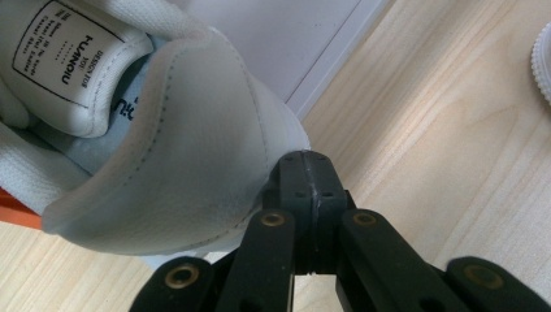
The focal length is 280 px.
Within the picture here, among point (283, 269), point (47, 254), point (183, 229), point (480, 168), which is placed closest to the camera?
point (283, 269)

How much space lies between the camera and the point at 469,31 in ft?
0.48

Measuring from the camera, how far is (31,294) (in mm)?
189

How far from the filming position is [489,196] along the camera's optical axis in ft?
0.45

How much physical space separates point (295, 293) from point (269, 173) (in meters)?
0.09

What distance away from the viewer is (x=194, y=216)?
7.7cm

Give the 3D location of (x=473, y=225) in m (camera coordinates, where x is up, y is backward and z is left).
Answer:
(-0.034, -0.136, -0.096)

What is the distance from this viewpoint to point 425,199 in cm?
14.2

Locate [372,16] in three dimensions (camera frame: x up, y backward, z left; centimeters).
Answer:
(7.7, -15.5, -5.3)

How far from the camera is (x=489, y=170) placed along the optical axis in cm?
13.7

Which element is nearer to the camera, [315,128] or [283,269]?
[283,269]

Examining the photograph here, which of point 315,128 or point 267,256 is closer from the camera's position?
point 267,256

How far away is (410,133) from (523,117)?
0.05 m

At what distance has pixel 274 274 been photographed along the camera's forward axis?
5.3 cm

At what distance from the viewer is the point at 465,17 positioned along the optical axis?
0.15 metres

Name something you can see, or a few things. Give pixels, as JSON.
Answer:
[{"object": "white sneaker", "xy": [161, 169]}]

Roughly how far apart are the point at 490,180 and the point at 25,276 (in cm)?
29.1

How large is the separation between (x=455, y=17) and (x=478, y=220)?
0.346 feet
